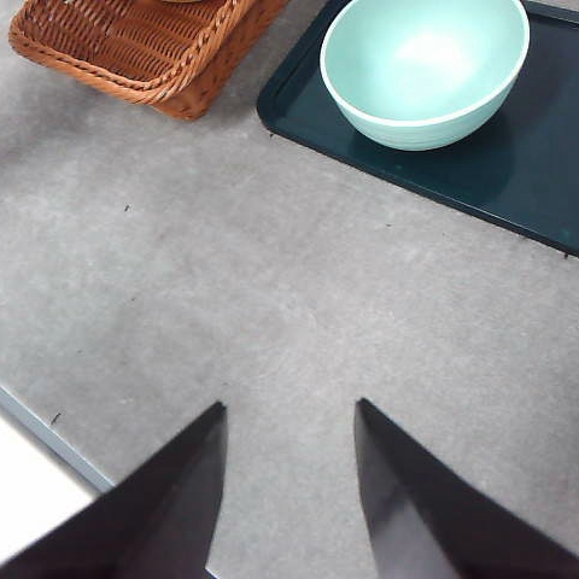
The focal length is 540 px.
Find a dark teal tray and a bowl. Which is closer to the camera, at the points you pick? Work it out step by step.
Dark teal tray: pixel (563, 169), depth ≈ 32.7 cm
Bowl: pixel (419, 71), depth ≈ 37.8 cm
Depths: 32.7 < 37.8
Closer: dark teal tray
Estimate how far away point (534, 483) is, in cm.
27.0
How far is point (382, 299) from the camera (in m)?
0.329
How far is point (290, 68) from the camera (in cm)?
41.8
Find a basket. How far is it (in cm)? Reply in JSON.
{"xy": [164, 54], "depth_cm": 45.4}
